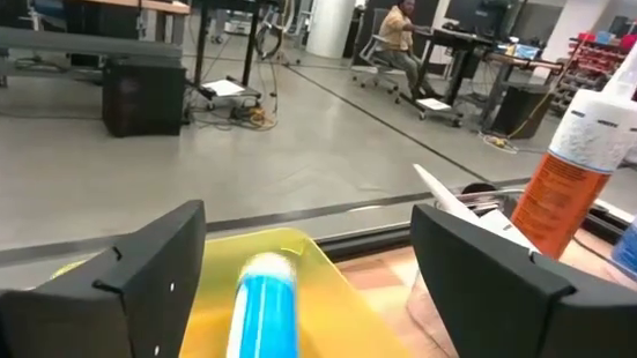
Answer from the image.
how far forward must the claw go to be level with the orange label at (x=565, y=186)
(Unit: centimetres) ~18.8 centimetres
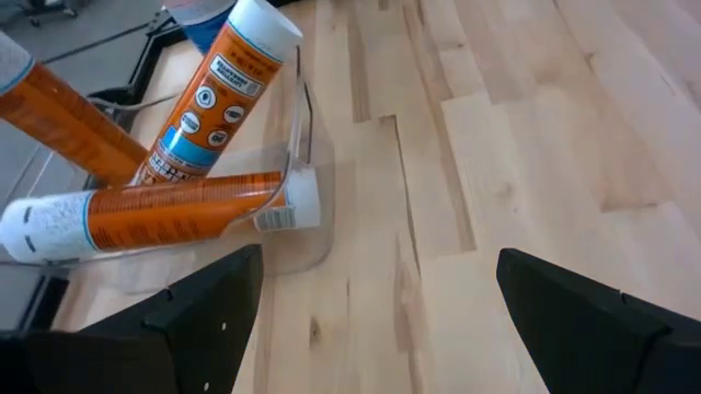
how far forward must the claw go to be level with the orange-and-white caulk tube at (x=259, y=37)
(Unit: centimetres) ~16.9 centimetres
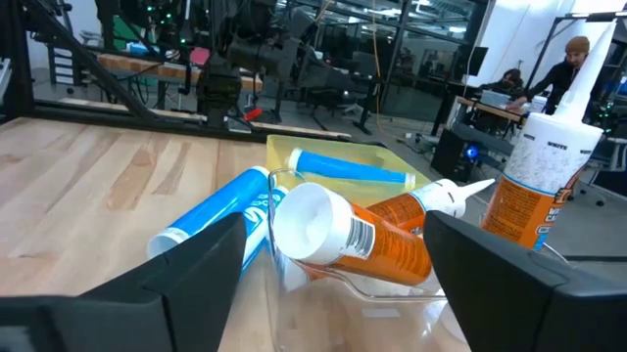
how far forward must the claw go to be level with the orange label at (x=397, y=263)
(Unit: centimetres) ~9.4 centimetres
